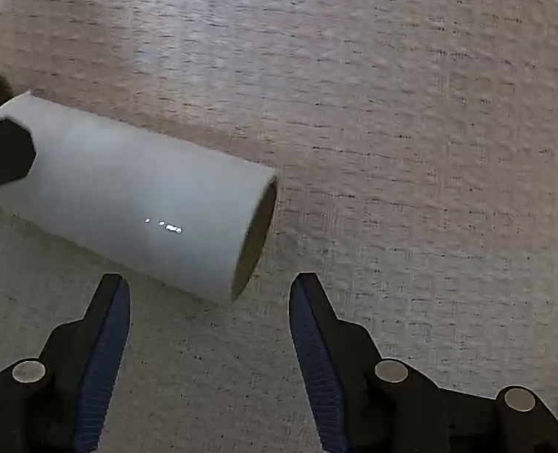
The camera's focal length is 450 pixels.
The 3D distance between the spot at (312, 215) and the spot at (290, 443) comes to 80 mm.
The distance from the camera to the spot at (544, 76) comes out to 146 mm.
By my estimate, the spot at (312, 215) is 162 mm from the camera.
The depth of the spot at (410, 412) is 76 mm.
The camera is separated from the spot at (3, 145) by 115 mm.
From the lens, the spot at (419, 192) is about 159 mm away.
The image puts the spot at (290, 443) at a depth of 142 mm.
